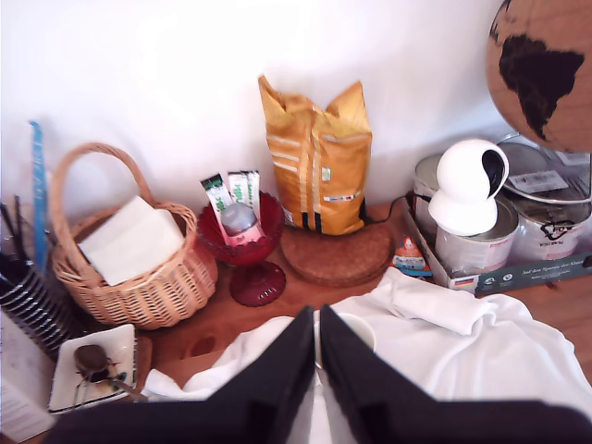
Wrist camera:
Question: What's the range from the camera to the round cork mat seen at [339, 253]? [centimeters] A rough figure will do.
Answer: 68 centimeters

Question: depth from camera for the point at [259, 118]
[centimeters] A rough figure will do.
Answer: 61 centimeters

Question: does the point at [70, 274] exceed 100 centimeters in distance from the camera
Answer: No

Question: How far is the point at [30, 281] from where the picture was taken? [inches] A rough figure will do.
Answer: 21 inches

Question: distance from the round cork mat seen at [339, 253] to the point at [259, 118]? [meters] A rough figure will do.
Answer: 0.25 meters

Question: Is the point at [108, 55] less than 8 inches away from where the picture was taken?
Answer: No

